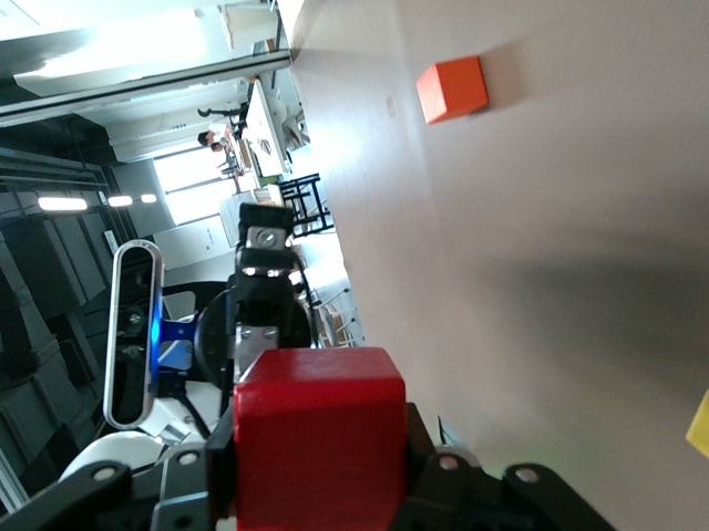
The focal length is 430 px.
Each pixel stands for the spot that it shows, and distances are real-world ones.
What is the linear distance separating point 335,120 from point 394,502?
912 millimetres

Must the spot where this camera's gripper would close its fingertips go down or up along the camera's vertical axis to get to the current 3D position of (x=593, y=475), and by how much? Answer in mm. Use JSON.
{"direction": "down", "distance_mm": 157}

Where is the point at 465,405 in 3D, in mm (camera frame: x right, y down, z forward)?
(184, 234, 724)

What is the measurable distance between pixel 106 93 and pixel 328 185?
610 mm

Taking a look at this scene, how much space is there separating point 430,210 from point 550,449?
0.35m

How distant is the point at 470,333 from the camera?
2.042 feet

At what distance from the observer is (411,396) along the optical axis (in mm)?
1051

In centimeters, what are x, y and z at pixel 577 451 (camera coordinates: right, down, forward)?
(23.7, 19.9, 45.6)

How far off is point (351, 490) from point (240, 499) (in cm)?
3.4

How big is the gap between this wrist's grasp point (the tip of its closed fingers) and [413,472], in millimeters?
49

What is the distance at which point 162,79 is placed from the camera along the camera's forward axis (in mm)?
1108

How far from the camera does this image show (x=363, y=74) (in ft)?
2.29

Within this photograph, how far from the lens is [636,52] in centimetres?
26.3

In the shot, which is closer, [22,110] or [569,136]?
[569,136]

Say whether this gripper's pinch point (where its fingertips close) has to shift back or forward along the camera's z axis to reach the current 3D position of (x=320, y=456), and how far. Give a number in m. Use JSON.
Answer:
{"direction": "back", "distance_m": 0.034}

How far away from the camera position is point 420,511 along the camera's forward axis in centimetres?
8.9

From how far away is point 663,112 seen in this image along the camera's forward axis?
0.26 m

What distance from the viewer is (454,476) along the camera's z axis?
0.11m

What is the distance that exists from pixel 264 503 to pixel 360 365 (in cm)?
5.2

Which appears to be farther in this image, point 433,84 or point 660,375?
point 433,84

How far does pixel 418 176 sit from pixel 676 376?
16.05 inches

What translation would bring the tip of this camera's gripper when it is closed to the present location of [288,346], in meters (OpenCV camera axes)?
(-0.031, -0.012, 0.094)

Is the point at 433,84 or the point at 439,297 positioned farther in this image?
the point at 439,297

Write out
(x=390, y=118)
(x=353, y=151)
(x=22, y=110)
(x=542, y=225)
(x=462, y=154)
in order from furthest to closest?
(x=22, y=110) > (x=353, y=151) > (x=390, y=118) > (x=462, y=154) > (x=542, y=225)

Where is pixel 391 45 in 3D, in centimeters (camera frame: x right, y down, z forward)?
(4.6, -30.0, 57.6)

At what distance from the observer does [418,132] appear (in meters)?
0.58

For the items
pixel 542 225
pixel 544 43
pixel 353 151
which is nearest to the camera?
pixel 544 43
